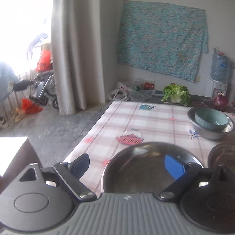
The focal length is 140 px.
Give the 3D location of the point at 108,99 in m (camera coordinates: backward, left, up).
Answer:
(-1.865, 0.124, 0.253)

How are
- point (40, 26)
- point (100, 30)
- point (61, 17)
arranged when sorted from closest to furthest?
1. point (61, 17)
2. point (100, 30)
3. point (40, 26)

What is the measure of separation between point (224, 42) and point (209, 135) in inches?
80.85

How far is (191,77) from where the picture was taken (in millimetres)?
1811

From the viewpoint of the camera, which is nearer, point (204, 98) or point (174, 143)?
point (174, 143)

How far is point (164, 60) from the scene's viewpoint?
1.84 m

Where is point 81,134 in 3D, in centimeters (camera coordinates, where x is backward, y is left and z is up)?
(-123.1, 33.7, -15.5)

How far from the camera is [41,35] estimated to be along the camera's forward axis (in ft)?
5.29

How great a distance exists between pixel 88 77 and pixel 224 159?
170.9 cm

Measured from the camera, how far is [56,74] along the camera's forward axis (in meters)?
1.35

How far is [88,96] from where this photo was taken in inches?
72.20

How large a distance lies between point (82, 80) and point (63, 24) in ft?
2.33

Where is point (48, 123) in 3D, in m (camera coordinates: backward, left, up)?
(-1.450, 0.814, -0.062)

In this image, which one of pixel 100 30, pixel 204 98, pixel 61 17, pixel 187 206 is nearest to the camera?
pixel 187 206

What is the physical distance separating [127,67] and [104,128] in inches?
72.59

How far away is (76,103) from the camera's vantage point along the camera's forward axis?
1.65 meters

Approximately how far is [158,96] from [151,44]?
1.41m

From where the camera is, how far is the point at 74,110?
1591 millimetres

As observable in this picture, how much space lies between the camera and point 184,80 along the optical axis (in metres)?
1.88

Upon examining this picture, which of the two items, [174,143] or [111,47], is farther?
[111,47]

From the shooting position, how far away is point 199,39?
1.50 m

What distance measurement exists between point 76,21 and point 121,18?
2.808 ft

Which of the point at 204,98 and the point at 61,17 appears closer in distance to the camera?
the point at 204,98
